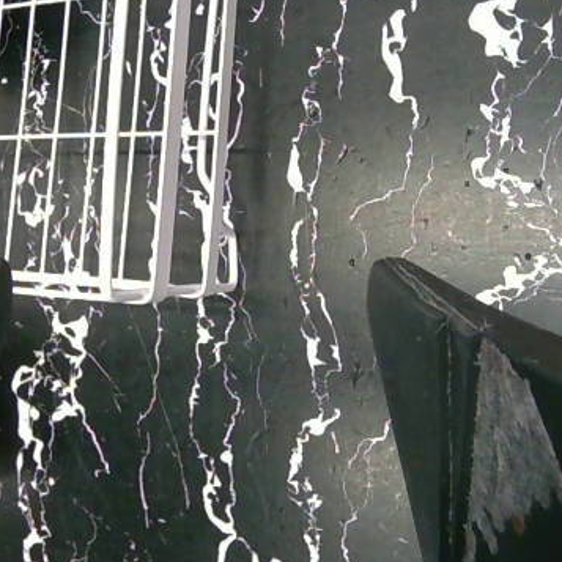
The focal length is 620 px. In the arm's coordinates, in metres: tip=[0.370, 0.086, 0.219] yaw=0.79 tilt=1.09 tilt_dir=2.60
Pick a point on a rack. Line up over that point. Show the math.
Rack: at (59, 148)
Spot straight below the gripper: (354, 284)
Error right in the image: about -0.194 m
Error up in the image: about 0.092 m
Image right, in the arm's axes = (cos(yaw), sin(yaw)) = (cos(0.79), sin(0.79)) = (0.704, 0.710)
Image up, in the arm's axes = (-sin(yaw), cos(yaw)) = (-0.710, 0.704)
Move = error right * image right + error up * image up = -0.194 * (0.704, 0.710) + 0.092 * (-0.710, 0.704) = (-0.202, -0.073) m
Goal = tip + move = (0.370, 0.086) + (-0.202, -0.073) = (0.168, 0.013) m
Distance to move = sqrt((-0.202)^2 + (-0.073)^2) = 0.215 m
Lined up before moving (within 0.02 m)? 0.215 >= 0.02, so no
